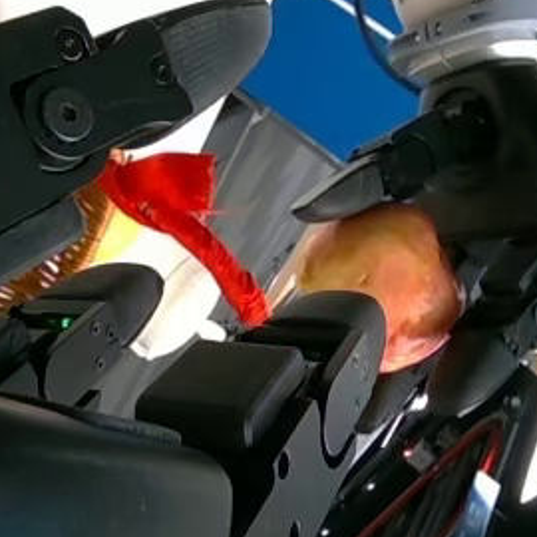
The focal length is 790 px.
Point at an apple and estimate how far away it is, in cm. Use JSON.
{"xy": [384, 255], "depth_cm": 30.9}
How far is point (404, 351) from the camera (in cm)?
31.7
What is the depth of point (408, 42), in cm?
34.8
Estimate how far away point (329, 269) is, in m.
0.32
